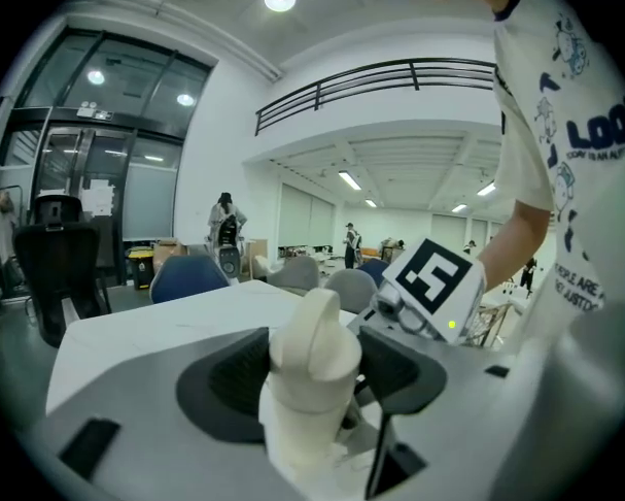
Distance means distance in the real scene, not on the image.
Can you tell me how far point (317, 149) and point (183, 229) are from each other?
9.338 feet

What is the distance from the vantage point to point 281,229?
14.073ft

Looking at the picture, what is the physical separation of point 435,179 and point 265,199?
4.224 m

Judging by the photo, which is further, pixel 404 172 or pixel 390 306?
pixel 404 172

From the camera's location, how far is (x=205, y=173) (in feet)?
7.619

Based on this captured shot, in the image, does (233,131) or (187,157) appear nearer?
(187,157)

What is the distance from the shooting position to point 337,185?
4940 millimetres

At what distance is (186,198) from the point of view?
2.146 metres

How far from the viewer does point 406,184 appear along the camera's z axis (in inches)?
148.17

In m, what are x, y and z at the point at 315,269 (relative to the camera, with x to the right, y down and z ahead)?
(0.023, 0.146, 1.174)

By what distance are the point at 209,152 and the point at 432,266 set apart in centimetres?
347.5

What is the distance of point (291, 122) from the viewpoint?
2215 mm

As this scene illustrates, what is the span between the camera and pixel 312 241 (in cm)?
568.3

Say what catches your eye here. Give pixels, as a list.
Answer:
- container [309,369]

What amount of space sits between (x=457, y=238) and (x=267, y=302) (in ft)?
20.882

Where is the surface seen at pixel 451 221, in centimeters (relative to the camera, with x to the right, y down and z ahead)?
(486.3, -105.1, 429.1)

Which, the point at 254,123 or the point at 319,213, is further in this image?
the point at 319,213

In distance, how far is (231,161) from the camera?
8.771 ft
